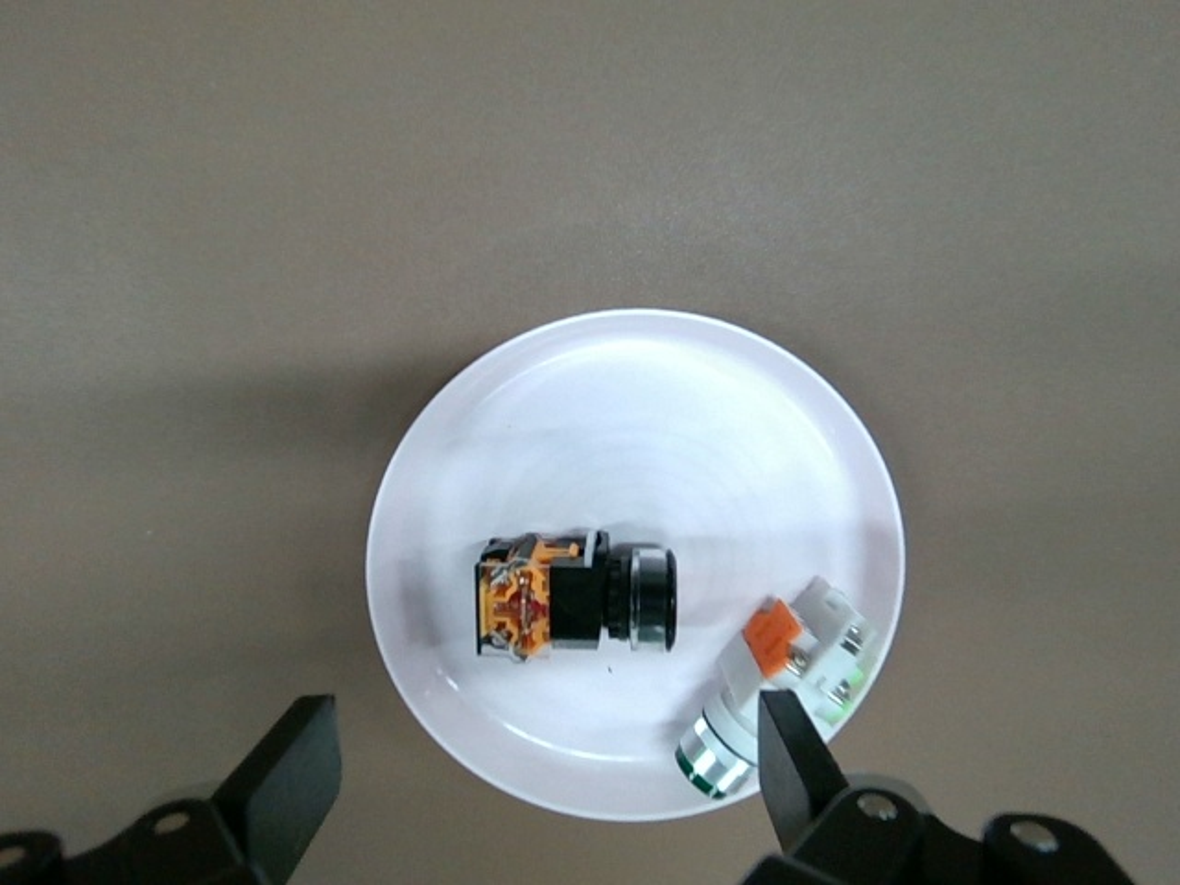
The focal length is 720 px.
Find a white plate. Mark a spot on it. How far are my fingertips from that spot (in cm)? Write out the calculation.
Where the fingertips would meet: pixel (546, 705), depth ≈ 16.4 cm
White plate: pixel (666, 428), depth ≈ 25.0 cm
Ahead = object depth - fingertip depth = 25.0 - 16.4 = 8.6 cm
Right of the fingertips ≈ 3.6 cm
Down from the fingertips ≈ -6.6 cm
Total distance = sqrt(ahead^2 + right^2 + down^2) = sqrt(8.6^2 + 3.6^2 + (-6.6)^2) = 11.4 cm
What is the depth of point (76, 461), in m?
0.252
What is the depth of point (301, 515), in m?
0.257
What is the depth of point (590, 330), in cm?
23.8
